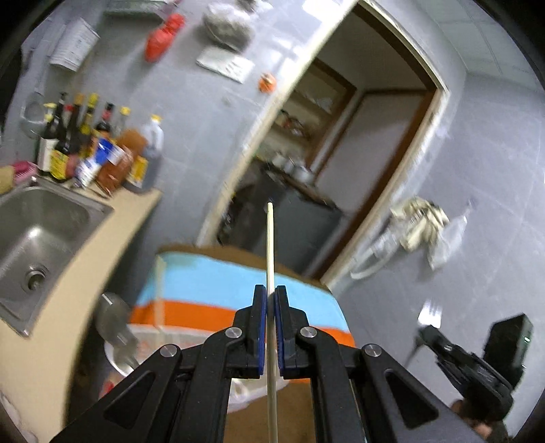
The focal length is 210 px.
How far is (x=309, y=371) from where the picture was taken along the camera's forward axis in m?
0.069

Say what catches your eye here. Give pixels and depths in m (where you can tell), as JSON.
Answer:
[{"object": "white basin", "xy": [245, 388]}, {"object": "doorway", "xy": [341, 153], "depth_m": 1.704}, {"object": "steel sink", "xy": [37, 235]}, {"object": "fork", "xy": [430, 312], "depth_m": 0.655}, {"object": "pale wooden chopstick", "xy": [270, 245]}]

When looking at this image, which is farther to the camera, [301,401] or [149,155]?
[149,155]

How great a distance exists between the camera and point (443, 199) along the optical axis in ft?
2.433

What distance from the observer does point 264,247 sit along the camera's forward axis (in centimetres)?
134.5

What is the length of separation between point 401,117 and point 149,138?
5.092 feet

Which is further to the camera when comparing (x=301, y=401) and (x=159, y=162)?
(x=159, y=162)

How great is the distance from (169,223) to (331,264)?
866 mm

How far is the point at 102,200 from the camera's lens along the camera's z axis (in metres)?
0.445

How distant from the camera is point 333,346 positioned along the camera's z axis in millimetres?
71

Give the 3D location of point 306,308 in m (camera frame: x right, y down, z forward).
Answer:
(0.099, 0.189, 0.532)

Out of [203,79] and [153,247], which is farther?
[153,247]

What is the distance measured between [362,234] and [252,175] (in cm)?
134.4

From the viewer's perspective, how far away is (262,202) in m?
1.413

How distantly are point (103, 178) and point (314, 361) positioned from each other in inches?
26.94

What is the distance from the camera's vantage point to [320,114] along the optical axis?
1866 millimetres

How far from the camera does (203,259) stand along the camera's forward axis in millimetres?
483

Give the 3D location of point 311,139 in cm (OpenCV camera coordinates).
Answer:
(44.1, -101.4, 198.3)
